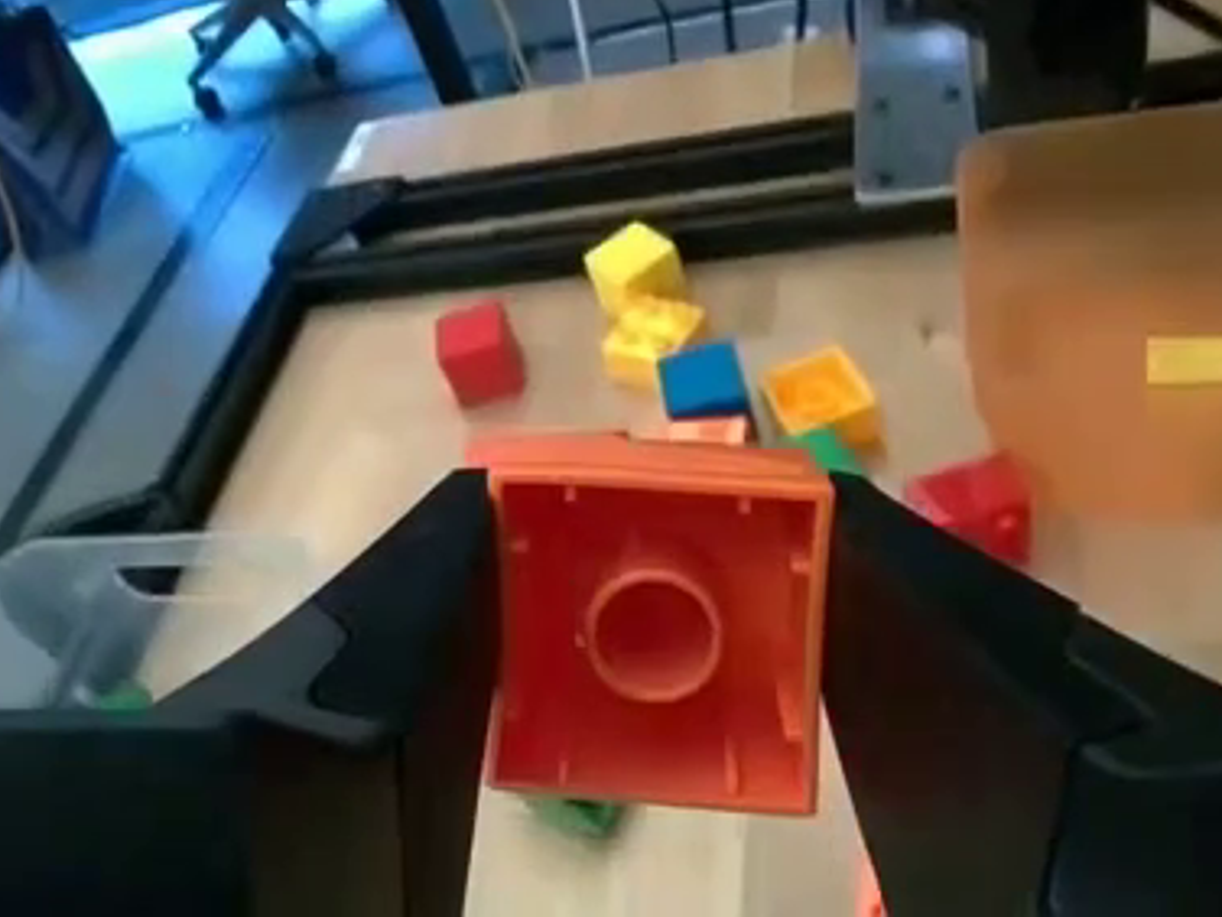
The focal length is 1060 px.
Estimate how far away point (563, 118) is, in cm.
60.7
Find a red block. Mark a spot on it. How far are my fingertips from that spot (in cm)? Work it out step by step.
Where the fingertips would meet: pixel (623, 526), depth ≈ 11.0 cm
Red block: pixel (476, 343), depth ≈ 44.4 cm
Forward = object depth - fingertip depth = 44.4 - 11.0 = 33.4 cm
Right of the fingertips ≈ -3.1 cm
Down from the fingertips ≈ -1.9 cm
Distance = √(forward² + right² + down²) = √(33.4² + (-3.1)² + (-1.9)²) = 33.6 cm
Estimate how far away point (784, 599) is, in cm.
9.7
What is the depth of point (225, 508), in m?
0.463
